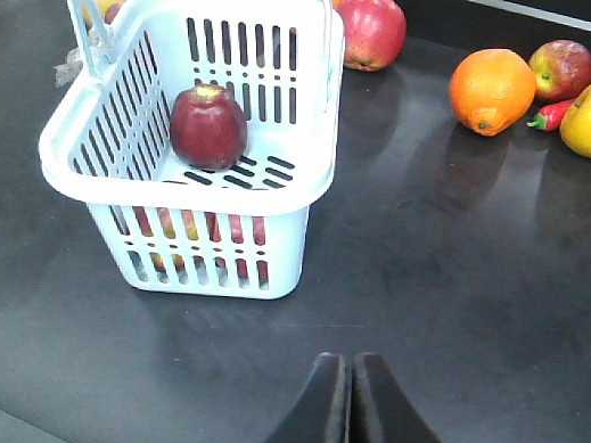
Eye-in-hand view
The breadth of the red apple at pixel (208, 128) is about 7.2 cm.
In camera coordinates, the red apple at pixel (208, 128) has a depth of 53.2 cm.
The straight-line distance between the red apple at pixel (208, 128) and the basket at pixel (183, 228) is 16.2 cm.
